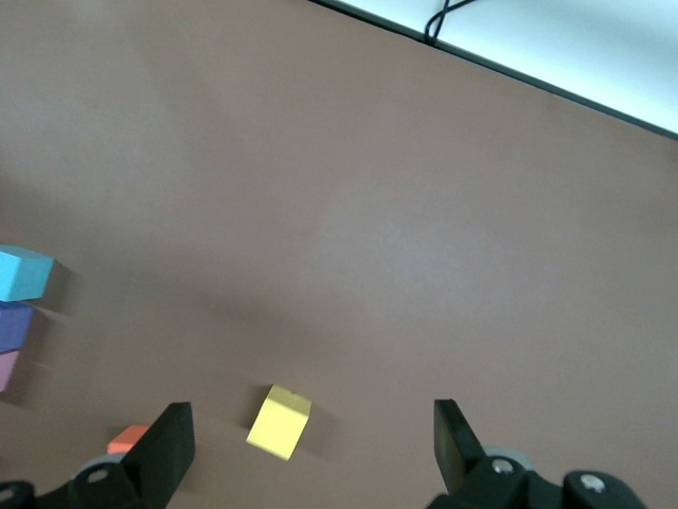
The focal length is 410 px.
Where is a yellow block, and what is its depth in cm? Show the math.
Pixel: (277, 429)
Endpoints: (267, 450), (294, 394)
Span in pixels = sqrt((294 - 267)^2 + (450 - 394)^2) = 62 px
Real span: about 7.6 cm
Distance from the camera = focal length * real span / span in pixels = 410 * 7.6 / 62 = 50.3 cm
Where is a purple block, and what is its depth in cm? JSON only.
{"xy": [15, 313], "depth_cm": 54.1}
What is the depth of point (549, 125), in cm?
58.1
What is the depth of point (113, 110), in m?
0.580
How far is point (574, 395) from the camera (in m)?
0.573
